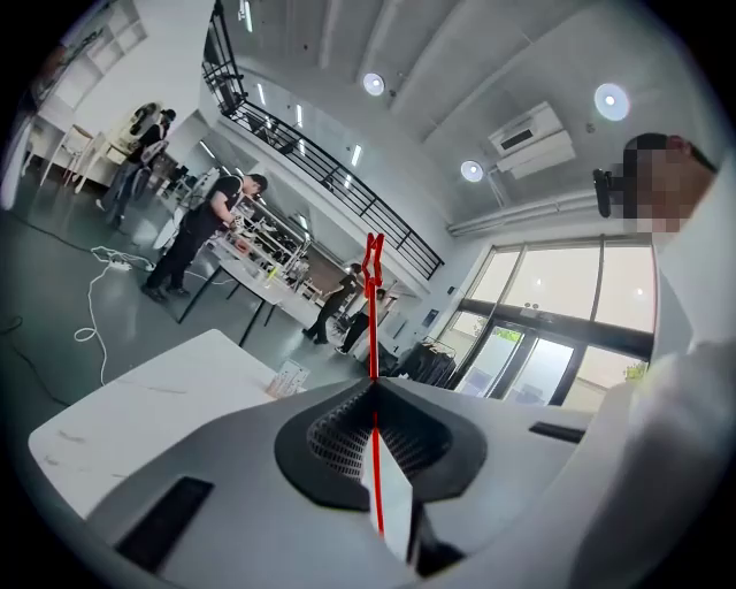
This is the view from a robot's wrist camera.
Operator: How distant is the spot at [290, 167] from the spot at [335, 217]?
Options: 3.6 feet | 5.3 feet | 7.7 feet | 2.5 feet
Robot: 5.3 feet
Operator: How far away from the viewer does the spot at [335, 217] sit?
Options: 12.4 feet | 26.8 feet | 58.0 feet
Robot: 12.4 feet
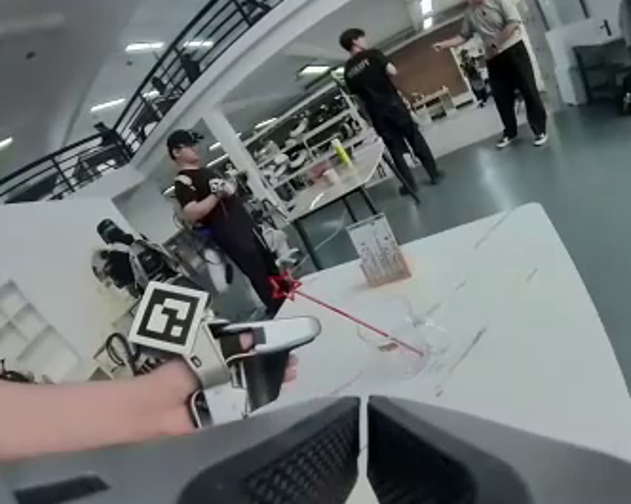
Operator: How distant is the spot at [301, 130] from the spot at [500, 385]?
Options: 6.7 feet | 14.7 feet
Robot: 14.7 feet
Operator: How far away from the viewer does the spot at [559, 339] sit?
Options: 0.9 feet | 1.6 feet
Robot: 0.9 feet
